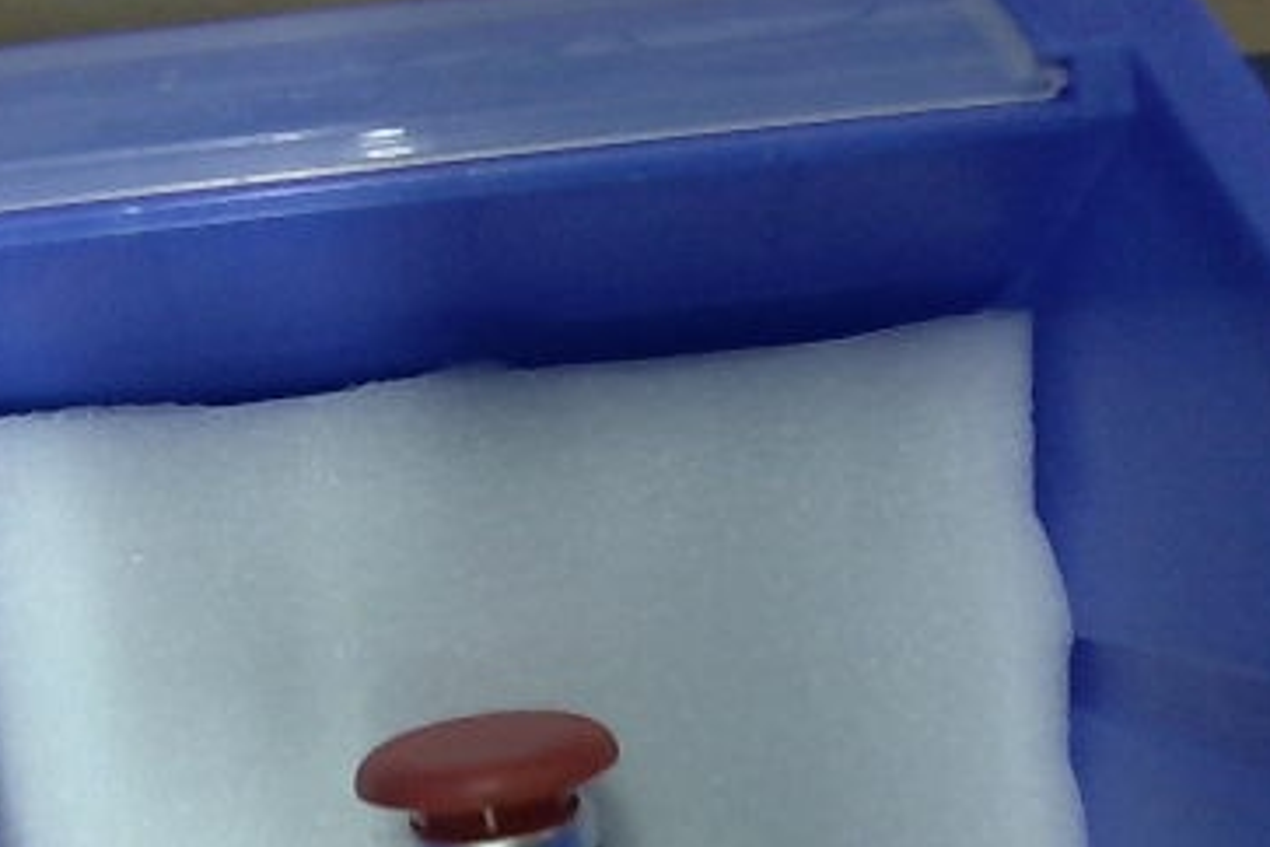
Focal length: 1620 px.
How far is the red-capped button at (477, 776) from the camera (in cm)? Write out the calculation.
True size ≈ 3.6 cm
Edge pixels: (359, 790), (612, 761)
Size in pixels = √((612 − 359)² + (790 − 761)²) = 255 px
Distance = focal length × true size / size in pixels = 1620 × 3.6 / 255 = 22.9 cm
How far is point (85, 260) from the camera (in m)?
0.22
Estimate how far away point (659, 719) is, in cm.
25.5
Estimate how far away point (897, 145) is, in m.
0.21
